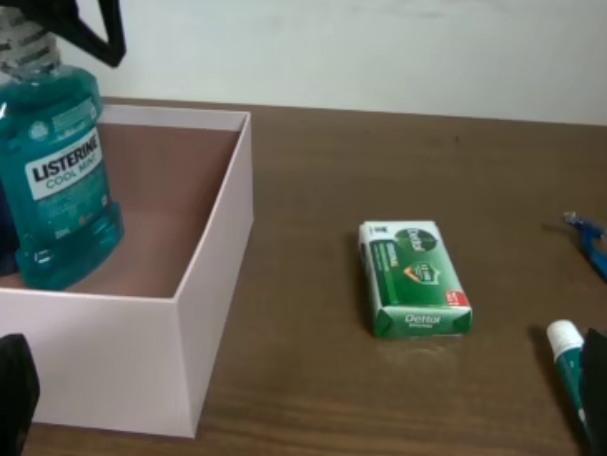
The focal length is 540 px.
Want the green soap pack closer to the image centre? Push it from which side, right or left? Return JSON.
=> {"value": "right"}
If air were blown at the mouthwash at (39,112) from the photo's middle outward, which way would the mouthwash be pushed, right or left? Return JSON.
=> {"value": "left"}
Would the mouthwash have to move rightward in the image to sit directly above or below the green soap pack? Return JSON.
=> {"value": "yes"}
